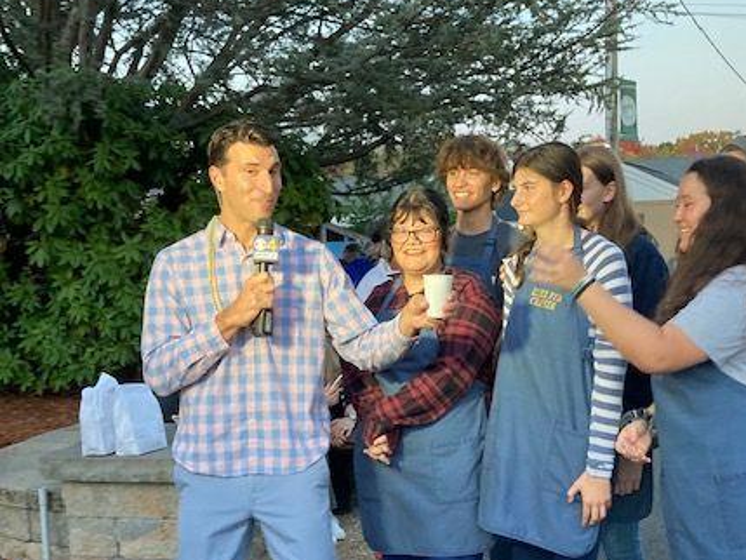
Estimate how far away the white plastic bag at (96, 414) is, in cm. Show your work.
Opposite edges: (102, 373), (98, 457)
Actual span ≈ 34.5 cm
Apparent span = √((102 - 98)² + (457 - 373)²) = 84 px
Focal length ≈ 1020 px
Depth = focal length · actual span / apparent span = 1020 · 34.5 / 84 = 418.9 cm
